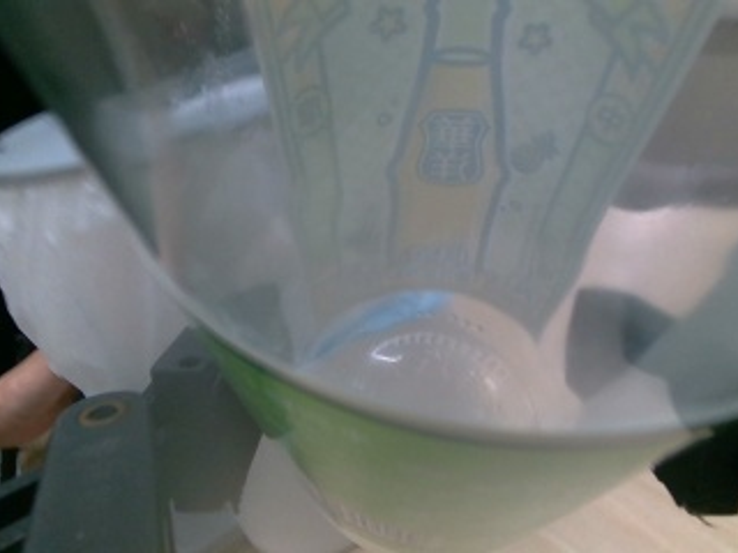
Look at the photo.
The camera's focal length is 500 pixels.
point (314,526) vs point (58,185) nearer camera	point (58,185)
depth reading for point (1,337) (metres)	1.237
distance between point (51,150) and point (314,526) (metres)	0.218
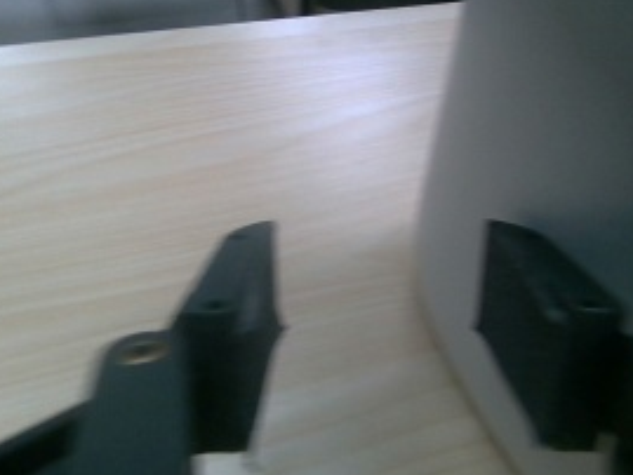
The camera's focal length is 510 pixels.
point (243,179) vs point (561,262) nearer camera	point (561,262)
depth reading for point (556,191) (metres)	0.087
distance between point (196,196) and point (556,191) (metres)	0.152
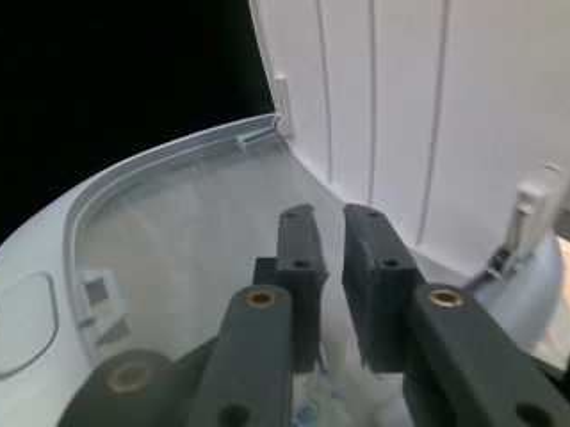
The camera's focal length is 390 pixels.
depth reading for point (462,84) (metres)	0.122
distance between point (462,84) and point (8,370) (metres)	0.163
